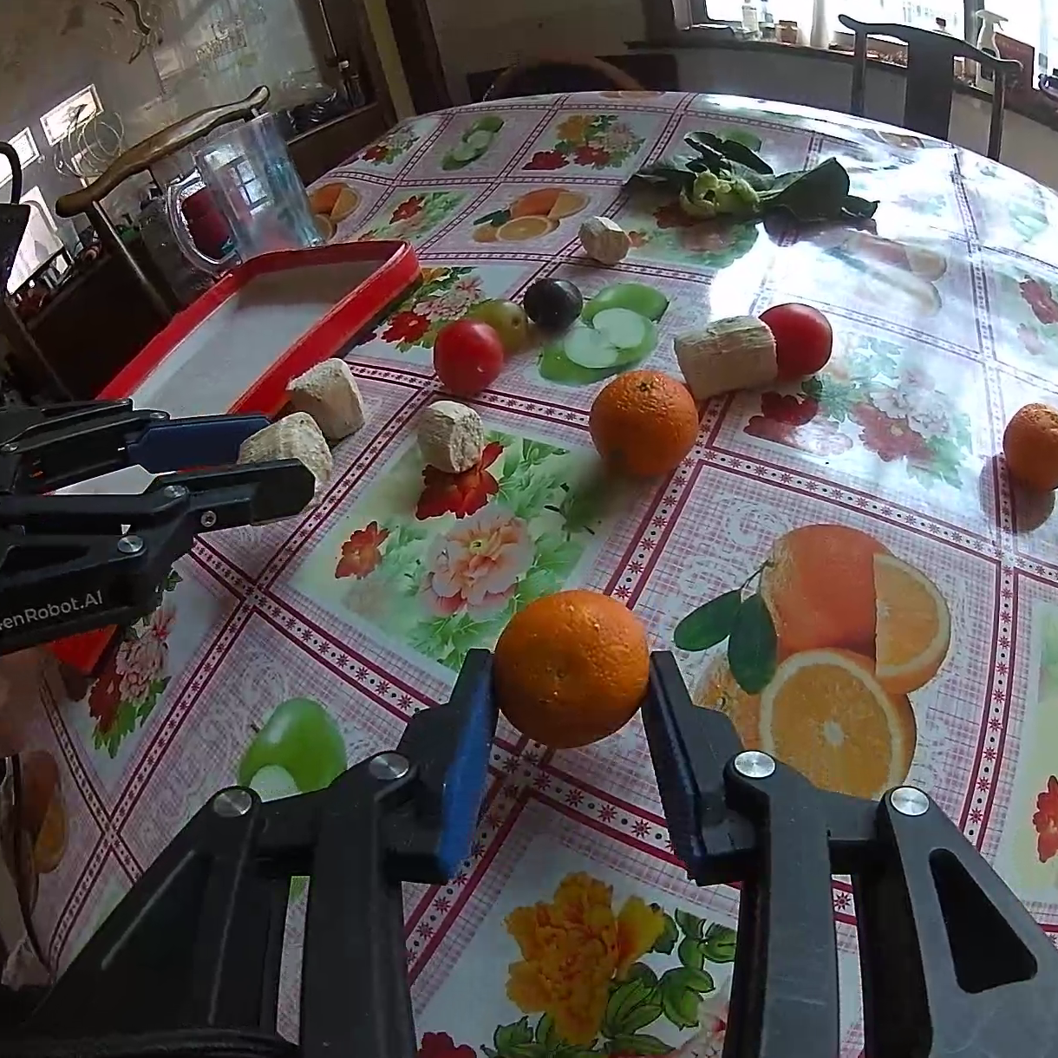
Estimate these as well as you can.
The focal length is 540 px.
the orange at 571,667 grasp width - 3.2cm.
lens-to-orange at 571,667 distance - 10.2cm.
